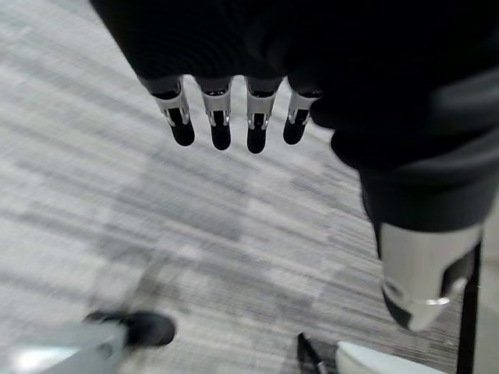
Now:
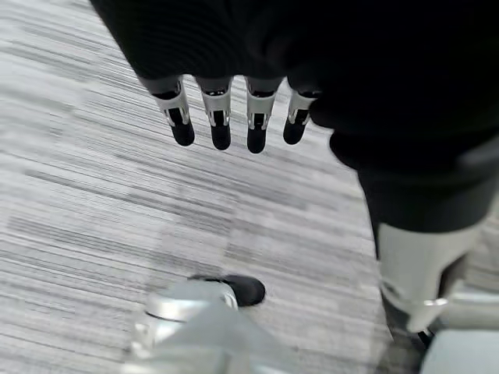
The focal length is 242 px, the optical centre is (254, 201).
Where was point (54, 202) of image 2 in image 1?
out of view
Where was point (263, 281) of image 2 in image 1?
[177, 318]
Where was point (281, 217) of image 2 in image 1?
[208, 248]
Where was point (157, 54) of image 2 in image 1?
on the gripper
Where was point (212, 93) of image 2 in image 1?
on the gripper
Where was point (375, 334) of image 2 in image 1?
[283, 369]
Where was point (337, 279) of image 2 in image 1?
[257, 315]
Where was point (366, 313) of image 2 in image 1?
[278, 349]
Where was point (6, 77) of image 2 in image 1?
out of view
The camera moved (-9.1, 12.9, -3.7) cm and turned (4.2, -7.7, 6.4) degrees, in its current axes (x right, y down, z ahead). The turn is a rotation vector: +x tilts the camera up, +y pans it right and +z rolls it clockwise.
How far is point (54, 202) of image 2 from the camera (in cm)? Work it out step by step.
In image 1: out of view, so can't triangulate
Estimated depth ~ 56.4 cm
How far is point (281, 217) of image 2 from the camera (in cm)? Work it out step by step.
In image 1: (208, 248)
Lens distortion: small
Corrected for the turn = (208, 248) rotated by (-4.2, 7.7, -6.4) degrees = (247, 269)
Disparity in y = 269 - 217 = 52 px
Pixels from centre = 269 - 201 = 68 px
Depth = (focal length * move down - pixels from centre * move ahead) / disparity = (242 * 12.9 - 68 * (-3.7)) / 52 = (3121.8 - (-251.6)) / 52 = 3373.4 / 52 = 64.9 cm
